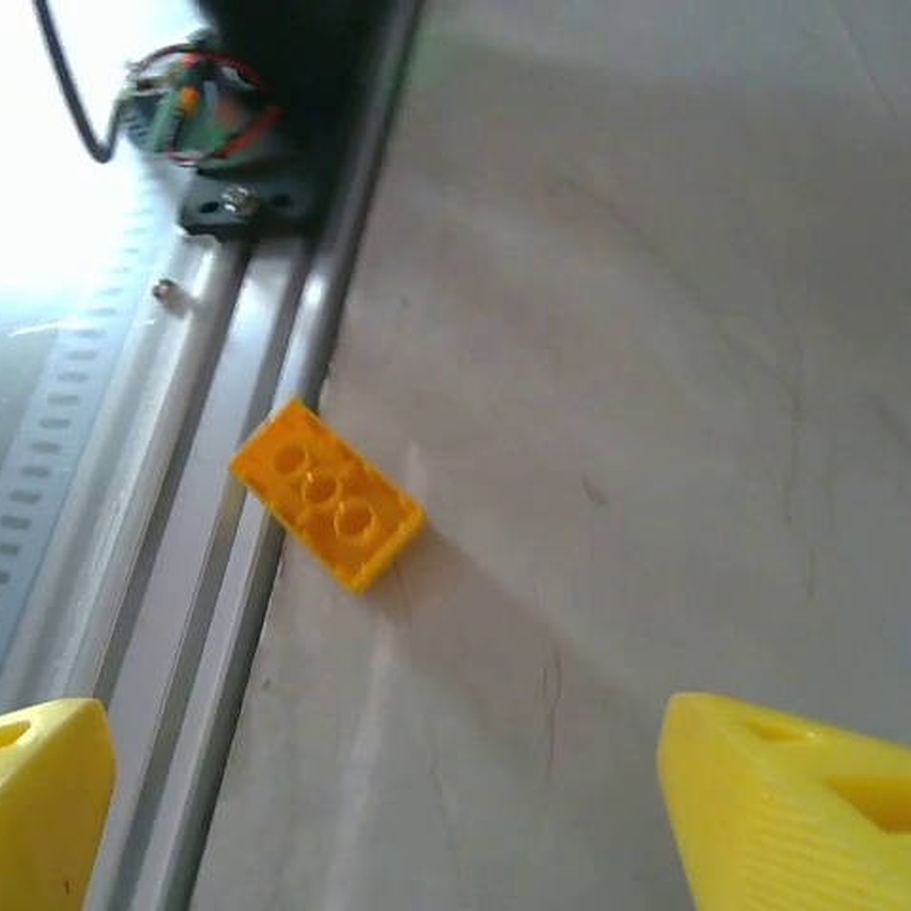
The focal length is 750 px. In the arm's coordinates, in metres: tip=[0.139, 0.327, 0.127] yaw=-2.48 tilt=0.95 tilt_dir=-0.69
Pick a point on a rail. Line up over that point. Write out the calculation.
Rail: pixel (259, 382)
Going straight down, the gripper lands at: (518, 781)
Gap right in the image ≈ -0.085 m
Gap up in the image ≈ 0.141 m
Image right, in the arm's axes = (cos(yaw), sin(yaw)) = (cos(-2.48), sin(-2.48)) = (-0.789, -0.614)
Image up, in the arm's axes = (-sin(yaw), cos(yaw)) = (0.614, -0.789)
Move = gap right × image right + gap up × image up = -0.085 × (-0.789, -0.614) + 0.141 × (0.614, -0.789) = (0.154, -0.059) m
Target = tip + move = (0.139, 0.327) + (0.154, -0.059) = (0.293, 0.268) m
Distance to move = √(0.154² + (-0.059)²) = 0.165 m
Lined up before moving (within 0.02 m)? 0.165 ≥ 0.02, so no
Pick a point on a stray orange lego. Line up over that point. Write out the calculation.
Stray orange lego: pixel (325, 492)
Going straight down, the gripper lands at: (518, 781)
Gap right in the image ≈ -0.050 m
Gap up in the image ≈ 0.084 m
Image right, in the arm's axes = (cos(yaw), sin(yaw)) = (cos(-2.48), sin(-2.48)) = (-0.789, -0.614)
Image up, in the arm's axes = (-sin(yaw), cos(yaw)) = (0.614, -0.789)
Move = gap right × image right + gap up × image up = -0.050 × (-0.789, -0.614) + 0.084 × (0.614, -0.789) = (0.091, -0.036) m
Target = tip + move = (0.139, 0.327) + (0.091, -0.036) = (0.230, 0.291) m
Distance to move = √(0.091² + (-0.036)²) = 0.098 m
Lined up before moving (within 0.02 m)? 0.098 ≥ 0.02, so no
